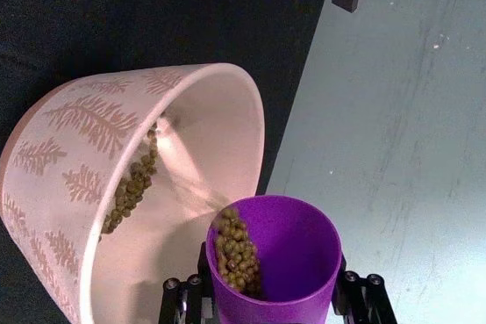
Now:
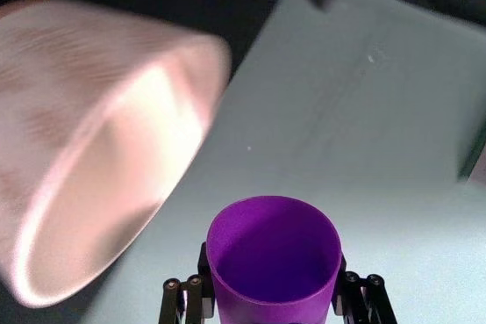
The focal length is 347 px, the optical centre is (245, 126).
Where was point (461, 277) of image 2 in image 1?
out of view
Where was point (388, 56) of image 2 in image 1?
[455, 38]
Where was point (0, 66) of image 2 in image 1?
[44, 142]
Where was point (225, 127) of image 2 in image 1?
[300, 157]
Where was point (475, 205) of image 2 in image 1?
out of view
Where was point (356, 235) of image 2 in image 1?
[479, 243]
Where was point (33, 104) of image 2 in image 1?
[69, 169]
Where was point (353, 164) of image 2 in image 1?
[450, 163]
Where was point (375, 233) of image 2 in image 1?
out of view
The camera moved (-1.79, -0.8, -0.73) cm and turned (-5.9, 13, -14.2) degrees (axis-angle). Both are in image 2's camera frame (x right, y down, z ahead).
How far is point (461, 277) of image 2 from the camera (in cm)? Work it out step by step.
Match in image 1: out of view, so can't triangulate
Estimated depth ≈ 72.3 cm
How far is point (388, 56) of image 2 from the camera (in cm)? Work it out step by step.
Match in image 1: (455, 38)
Lens distortion: small
Without the rotation = (455, 38) rotated by (5.9, -13, 14.2) degrees = (380, 52)
Parallax in x = 380 - 388 = -8 px, too small to triangulate
Estimated depth ≈ 79.8 cm
